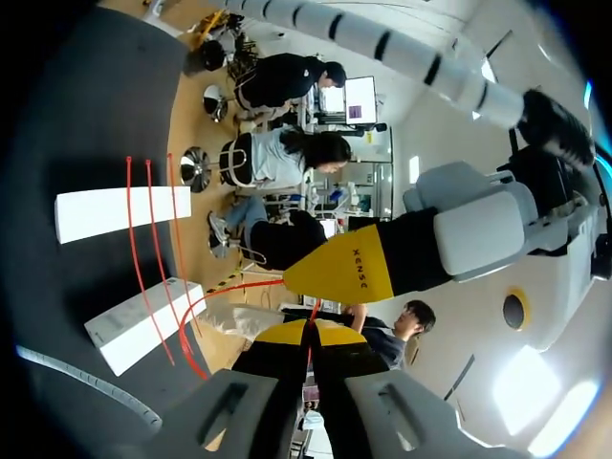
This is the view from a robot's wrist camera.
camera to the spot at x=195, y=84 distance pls roughly 111.8 centimeters
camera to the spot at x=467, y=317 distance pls roughly 166.1 centimeters
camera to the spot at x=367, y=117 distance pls roughly 187.7 centimeters
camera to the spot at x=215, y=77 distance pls roughly 131.6 centimeters
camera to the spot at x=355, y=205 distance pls roughly 303.4 centimeters
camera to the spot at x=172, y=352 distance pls roughly 37.0 centimeters
